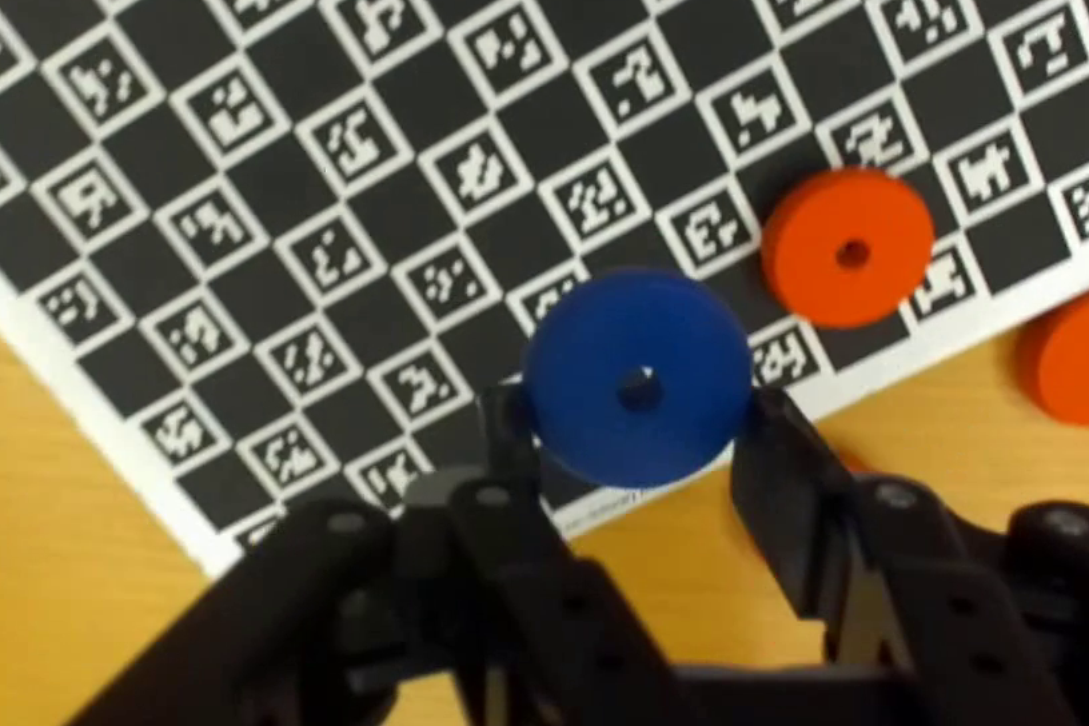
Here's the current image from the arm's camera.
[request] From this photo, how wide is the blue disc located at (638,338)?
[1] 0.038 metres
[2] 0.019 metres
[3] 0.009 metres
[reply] [1]
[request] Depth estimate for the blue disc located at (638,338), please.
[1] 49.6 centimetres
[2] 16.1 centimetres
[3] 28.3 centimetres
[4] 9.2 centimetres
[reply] [2]
